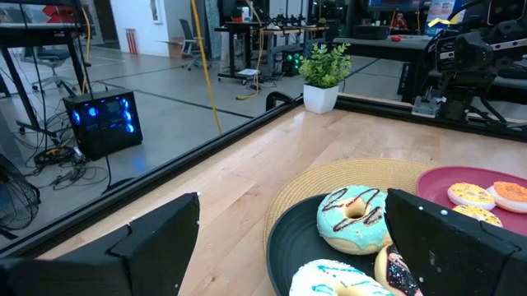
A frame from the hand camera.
[INFO] claw alignment to the black plate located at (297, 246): right 0.9 in, then down 5.1 in
[INFO] the black plate along-axis distance ahead of gripper: 5.0 in
[INFO] the teal donut lateral offset from jaws: right 3.2 in
[INFO] the teal donut height off gripper centerline, wrist view: down 3.9 in
